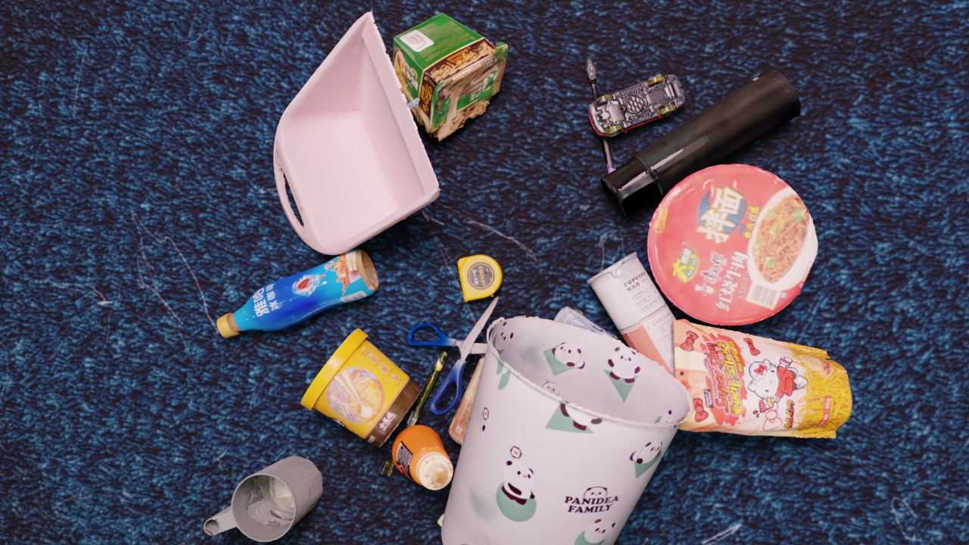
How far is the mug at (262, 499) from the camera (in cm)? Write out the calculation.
Edges: (212, 535), (297, 456)
Actual size parallel to the image plane ~ 15.0 cm
Size in the image = sqrt((297 - 212)**2 + (535 - 456)**2) = 116 px
Focal length ~ 690 px
Depth = focal length * actual size / size in the image = 690 * 15.0 / 116 = 89.2 cm
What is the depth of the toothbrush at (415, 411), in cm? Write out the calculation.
Edges: (446, 351), (384, 475)
Actual size parallel to the image plane ~ 18.4 cm
Size in the image = sqrt((446 - 384)**2 + (475 - 351)**2) = 139 px
Depth = focal length * actual size / size in the image = 690 * 18.4 / 139 = 91.3 cm
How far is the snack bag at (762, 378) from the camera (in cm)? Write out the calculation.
Edges: (674, 374), (849, 387)
Actual size parallel to the image plane ~ 20.6 cm
Size in the image = sqrt((849 - 674)**2 + (387 - 374)**2) = 175 px
Depth = focal length * actual size / size in the image = 690 * 20.6 / 175 = 81.2 cm
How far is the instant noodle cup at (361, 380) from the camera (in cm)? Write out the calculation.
Edges: (365, 332), (307, 409)
Actual size parallel to the image plane ~ 12.2 cm
Size in the image = sqrt((365 - 307)**2 + (409 - 332)**2) = 96 px
Depth = focal length * actual size / size in the image = 690 * 12.2 / 96 = 87.7 cm
